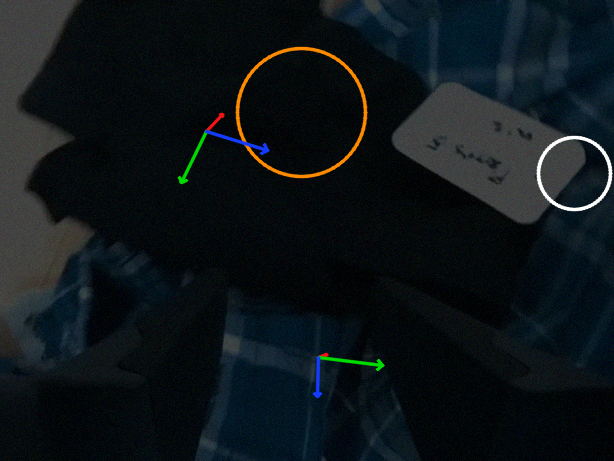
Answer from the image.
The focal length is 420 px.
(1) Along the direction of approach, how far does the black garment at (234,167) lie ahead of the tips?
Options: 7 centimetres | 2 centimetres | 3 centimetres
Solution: 7 centimetres
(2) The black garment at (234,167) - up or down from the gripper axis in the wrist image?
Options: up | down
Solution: up
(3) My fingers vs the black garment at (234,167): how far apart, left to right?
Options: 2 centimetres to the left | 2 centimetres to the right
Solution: 2 centimetres to the left
